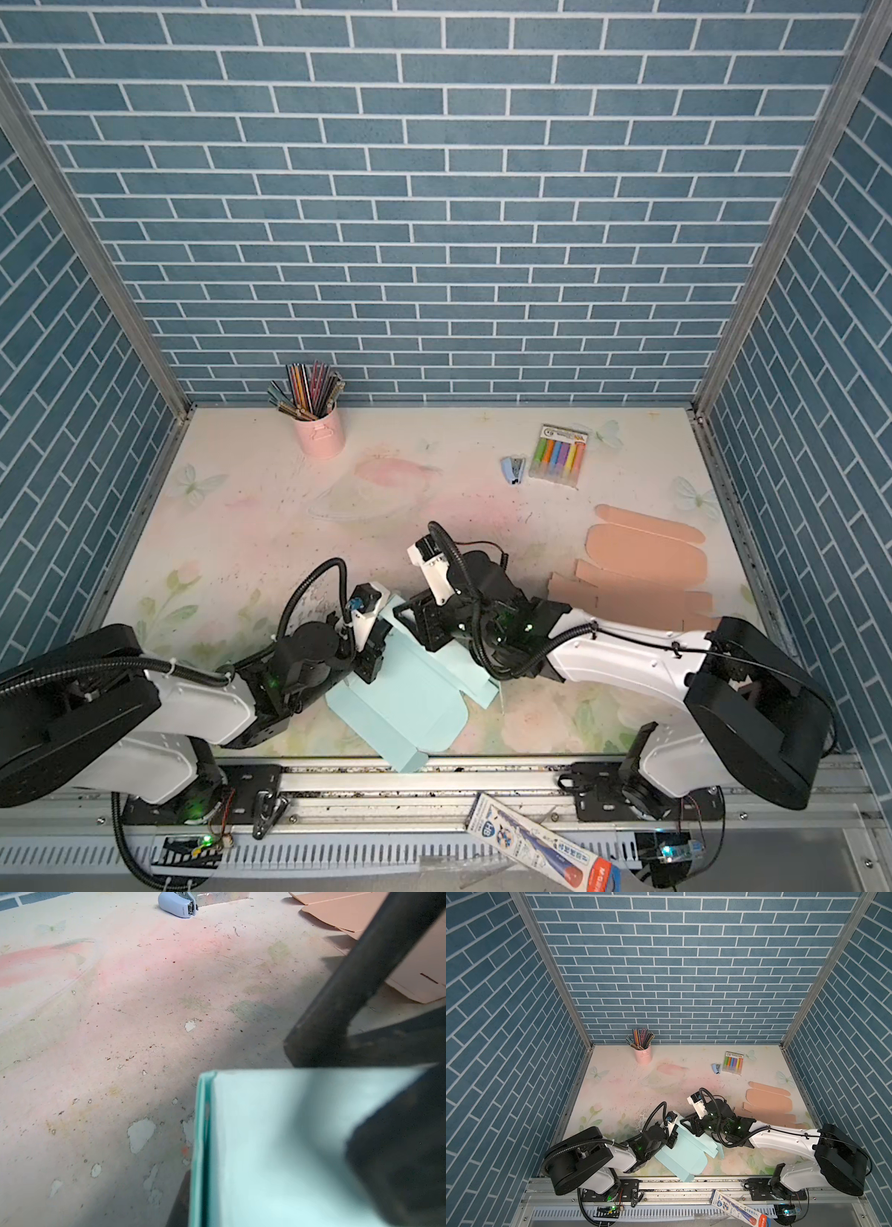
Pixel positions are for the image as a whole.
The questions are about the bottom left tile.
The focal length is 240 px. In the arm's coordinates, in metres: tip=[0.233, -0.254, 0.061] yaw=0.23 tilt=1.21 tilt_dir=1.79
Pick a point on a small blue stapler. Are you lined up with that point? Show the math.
Small blue stapler: pixel (178, 904)
Where the gripper would land if lowered vertically: (202, 1210)
Gap right in the picture ≈ -0.035 m
Gap up in the picture ≈ 0.364 m
Picture right, in the arm's axes = (cos(yaw), sin(yaw)) = (cos(0.23), sin(0.23)) = (0.974, 0.228)
Picture up, in the arm's axes = (-sin(yaw), cos(yaw)) = (-0.228, 0.974)
Move = gap right × picture right + gap up × picture up = -0.035 × (0.974, 0.228) + 0.364 × (-0.228, 0.974) = (-0.117, 0.347) m
Target = tip + move = (0.233, -0.254) + (-0.117, 0.347) = (0.116, 0.093) m
Distance to move = √((-0.117)² + 0.347²) = 0.366 m
Lined up (within 0.02 m)? 0.366 ≥ 0.02, so no
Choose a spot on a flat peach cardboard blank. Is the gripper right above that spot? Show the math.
Flat peach cardboard blank: pixel (349, 910)
Where the gripper would land if lowered vertically: (202, 1210)
Gap right in the picture ≈ 0.239 m
Gap up in the picture ≈ 0.375 m
Picture right, in the arm's axes = (cos(yaw), sin(yaw)) = (cos(0.23), sin(0.23)) = (0.974, 0.228)
Picture up, in the arm's axes = (-sin(yaw), cos(yaw)) = (-0.228, 0.974)
Move = gap right × picture right + gap up × picture up = 0.239 × (0.974, 0.228) + 0.375 × (-0.228, 0.974) = (0.147, 0.420) m
Target = tip + move = (0.233, -0.254) + (0.147, 0.420) = (0.380, 0.166) m
Distance to move = √(0.147² + 0.420²) = 0.445 m
Lined up (within 0.02 m)? 0.445 ≥ 0.02, so no
